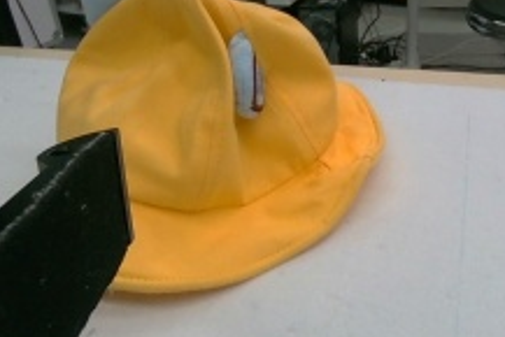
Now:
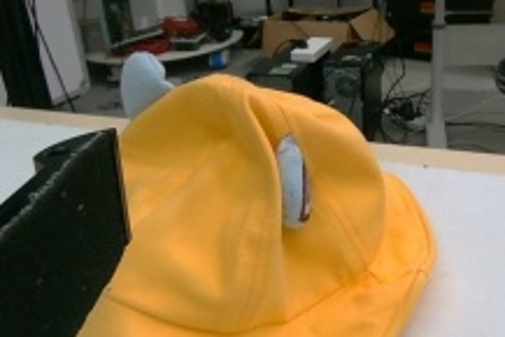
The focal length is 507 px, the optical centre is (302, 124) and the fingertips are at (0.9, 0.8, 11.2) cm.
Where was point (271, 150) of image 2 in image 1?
[223, 43]
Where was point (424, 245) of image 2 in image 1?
[374, 138]
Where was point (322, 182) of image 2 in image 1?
[275, 80]
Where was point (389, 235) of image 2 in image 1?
[342, 133]
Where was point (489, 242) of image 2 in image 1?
[436, 139]
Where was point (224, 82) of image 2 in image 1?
out of view
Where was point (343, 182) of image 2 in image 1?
[295, 80]
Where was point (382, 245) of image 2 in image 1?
[335, 141]
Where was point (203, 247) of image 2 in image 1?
[162, 132]
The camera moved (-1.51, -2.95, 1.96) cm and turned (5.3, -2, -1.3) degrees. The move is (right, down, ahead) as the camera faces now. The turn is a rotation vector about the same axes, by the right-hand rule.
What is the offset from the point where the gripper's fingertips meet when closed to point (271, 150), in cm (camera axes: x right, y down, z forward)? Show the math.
In image 1: (223, 43)
Lens distortion: small
With the camera's turn undone = (223, 43) rotated by (-5.3, 2, 1.3) degrees = (243, 89)
Parallax in y = 89 - 150 = -61 px
Pixels from centre = 89 - 124 = -35 px
Depth = (focal length * move down - pixels from centre * move ahead) / parallax = (507 * (-2.95) - (-35) * 1.96) / (-61) = (-1495.65 - (-68.6)) / (-61) = -1427.05 / (-61) = 23.4 cm
Right of the camera = (x - centre x) * depth / focal length = (271 - 302) * 23.4 / 507 = -1.4 cm
Down from the camera = (y - centre y) * depth / focal length = (150 - 124) * 23.4 / 507 = 1.2 cm
Offset = (right, down, depth) - fingertips = (-1.4, 1.2, 23.4) - (0.9, 0.8, 11.2) = (-2.3, 0.4, 12.2) cm
If I closed now, would that point be between the fingertips? no
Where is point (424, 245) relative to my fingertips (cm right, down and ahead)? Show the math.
In image 1: (374, 138)
Lens distortion: small
With the camera's turn undone = (374, 138) rotated by (-5.3, 2, 1.3) degrees = (392, 187)
Parallax in y = 187 - 245 = -58 px
Pixels from centre = 187 - 124 = 63 px
Depth = (focal length * move down - pixels from centre * move ahead) / parallax = (507 * (-2.95) - 63 * 1.96) / (-58) = (-1495.65 - 123.48) / (-58) = -1619.13 / (-58) = 27.9 cm
Right of the camera = (x - centre x) * depth / focal length = (424 - 302) * 27.9 / 507 = 6.7 cm
Down from the camera = (y - centre y) * depth / focal length = (245 - 124) * 27.9 / 507 = 6.7 cm
Offset = (right, down, depth) - fingertips = (6.7, 6.7, 27.9) - (0.9, 0.8, 11.2) = (5.8, 5.9, 16.7) cm
If I closed now, would that point be between the fingertips? no
